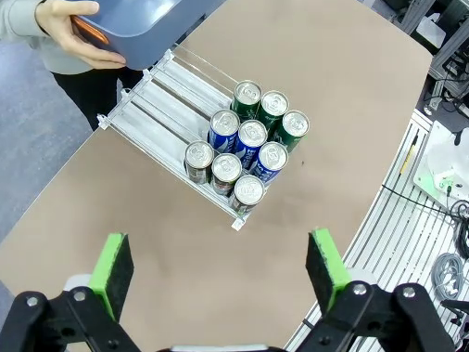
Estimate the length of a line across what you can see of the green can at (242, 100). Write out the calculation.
Actual span ≈ 4.4 cm
Opposite edges: (234, 98), (258, 105)
Span in the image = √((258 − 234)² + (105 − 98)²) = 25 px
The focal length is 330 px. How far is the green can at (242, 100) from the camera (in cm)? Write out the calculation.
Depth = focal length × actual span ÷ span in the image = 330 × 4.4 ÷ 25 = 58.1 cm
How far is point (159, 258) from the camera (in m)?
0.62
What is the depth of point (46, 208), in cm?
63.5
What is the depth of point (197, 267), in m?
0.62
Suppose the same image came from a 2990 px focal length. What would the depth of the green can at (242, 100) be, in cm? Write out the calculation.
Depth = focal length × actual span ÷ span in the image = 2990 × 4.4 ÷ 25 = 526.2 cm
